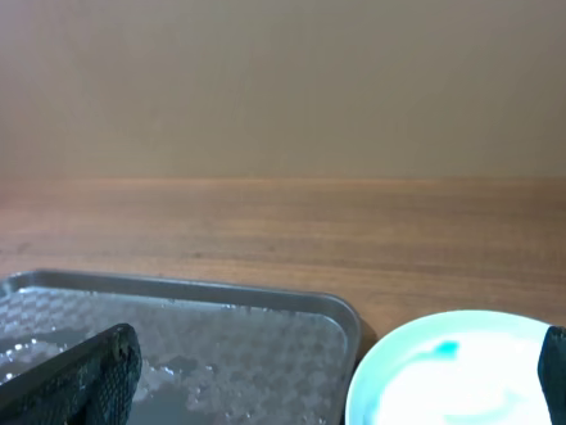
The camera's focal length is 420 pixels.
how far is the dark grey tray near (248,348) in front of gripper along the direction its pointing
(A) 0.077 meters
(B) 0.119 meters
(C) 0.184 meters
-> C
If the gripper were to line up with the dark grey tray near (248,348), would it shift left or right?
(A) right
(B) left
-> B
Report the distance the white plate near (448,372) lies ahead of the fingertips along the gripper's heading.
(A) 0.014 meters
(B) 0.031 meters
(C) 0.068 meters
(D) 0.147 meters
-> D
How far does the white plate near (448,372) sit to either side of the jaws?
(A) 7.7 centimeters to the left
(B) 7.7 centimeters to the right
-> B
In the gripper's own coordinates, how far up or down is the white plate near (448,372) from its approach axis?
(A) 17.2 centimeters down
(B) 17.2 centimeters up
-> A
